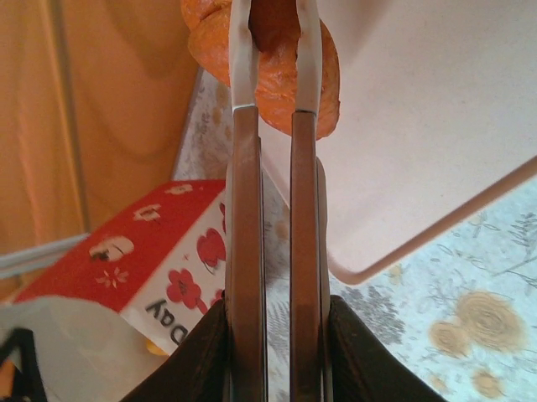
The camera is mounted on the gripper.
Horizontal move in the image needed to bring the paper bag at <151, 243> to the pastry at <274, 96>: right.
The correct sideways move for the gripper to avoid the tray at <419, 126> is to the left.
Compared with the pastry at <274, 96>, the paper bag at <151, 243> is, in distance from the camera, farther.
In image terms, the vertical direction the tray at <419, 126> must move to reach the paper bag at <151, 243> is down.
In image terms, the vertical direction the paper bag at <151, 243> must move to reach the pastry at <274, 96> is up.
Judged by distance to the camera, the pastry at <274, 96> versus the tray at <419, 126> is closer.
